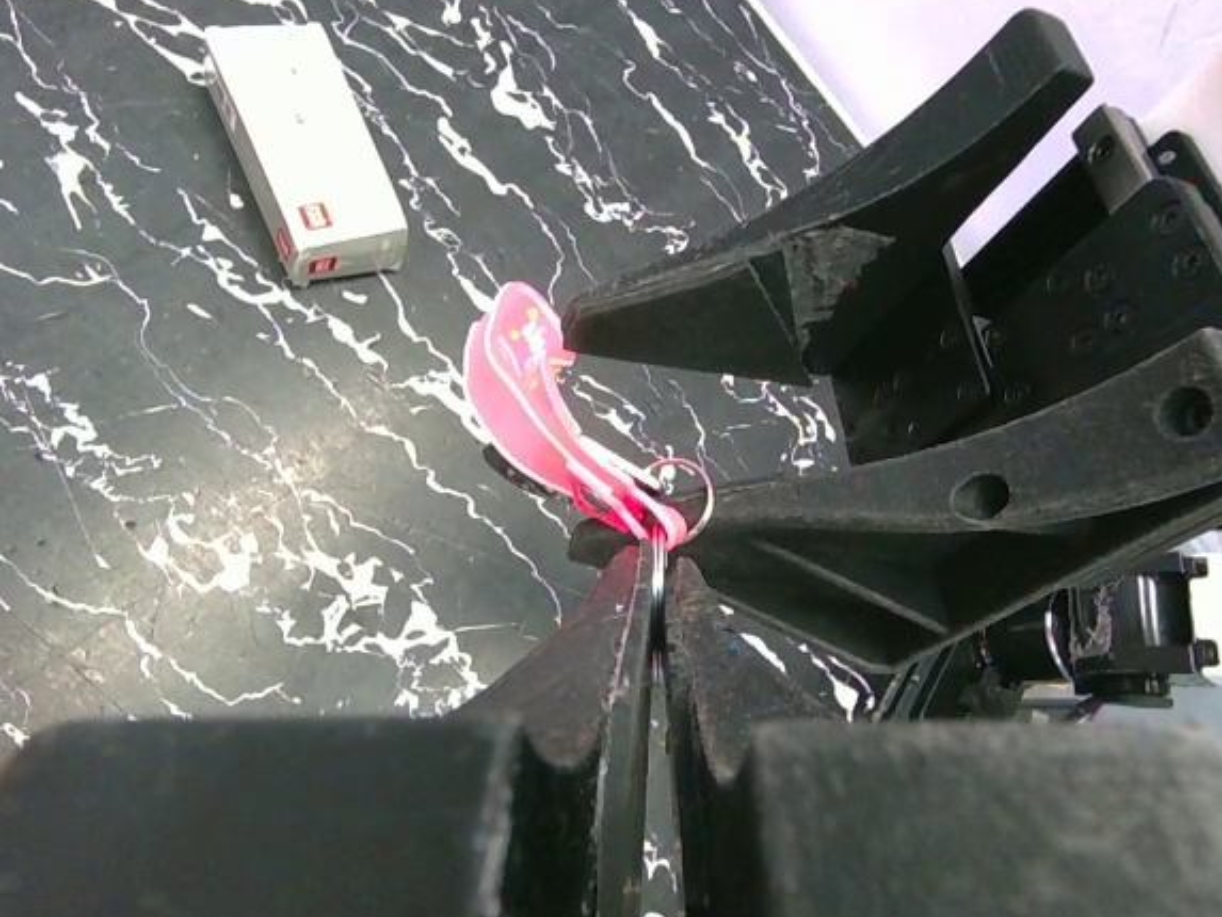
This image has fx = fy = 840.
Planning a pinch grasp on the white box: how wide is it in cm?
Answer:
about 5.8 cm
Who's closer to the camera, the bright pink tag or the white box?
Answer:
the bright pink tag
